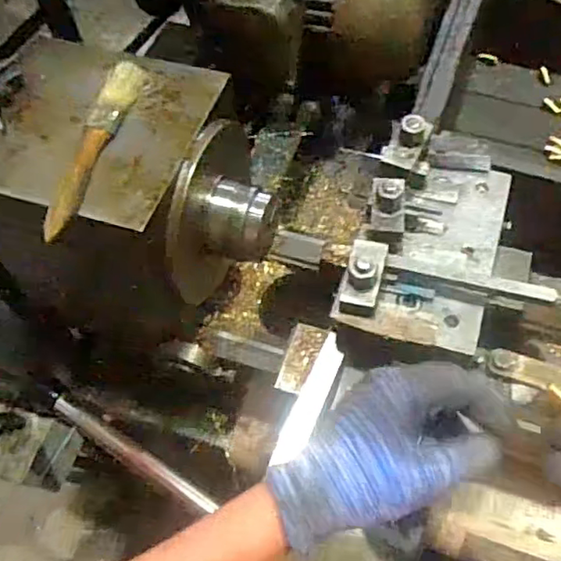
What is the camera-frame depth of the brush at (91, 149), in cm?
41.8
